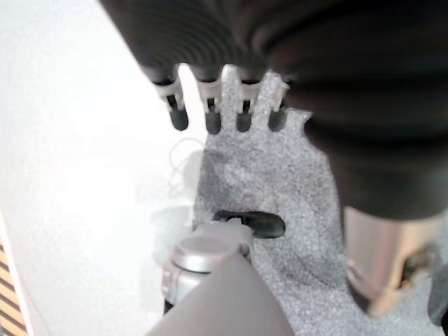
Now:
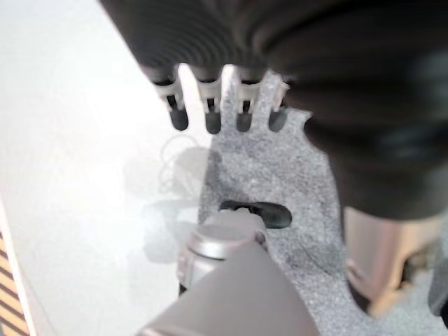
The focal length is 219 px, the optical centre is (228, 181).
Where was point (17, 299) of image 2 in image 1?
[18, 311]
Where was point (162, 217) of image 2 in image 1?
[156, 228]
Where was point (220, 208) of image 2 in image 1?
[212, 219]
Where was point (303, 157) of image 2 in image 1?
[295, 166]
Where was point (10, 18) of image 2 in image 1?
[9, 39]
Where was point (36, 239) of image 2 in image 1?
[34, 251]
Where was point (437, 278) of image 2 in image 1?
[437, 287]
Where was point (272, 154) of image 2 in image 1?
[264, 163]
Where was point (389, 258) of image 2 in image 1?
on the gripper
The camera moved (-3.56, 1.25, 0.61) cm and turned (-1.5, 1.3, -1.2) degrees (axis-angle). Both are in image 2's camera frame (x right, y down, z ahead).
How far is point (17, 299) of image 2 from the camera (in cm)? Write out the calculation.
In image 1: (18, 311)
Lens distortion: small
Without the rotation = (18, 311) rotated by (1.5, -1.3, 1.2) degrees = (9, 302)
Disparity in x = 9 - 17 = -8 px, too small to triangulate
Depth ≈ 69.2 cm
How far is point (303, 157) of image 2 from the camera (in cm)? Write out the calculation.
In image 1: (295, 166)
Lens distortion: small
Without the rotation = (295, 166) rotated by (1.5, -1.3, 1.2) degrees = (290, 162)
Disparity in x = 290 - 303 = -13 px
Pixels from centre = 290 - 228 = 62 px
Depth = (focal length * move right - pixels from centre * move ahead) / disparity = (219 * (-3.56) - 62 * 0.61) / (-13) = (-779.64 - 37.82) / (-13) = -817.46 / (-13) = 62.9 cm
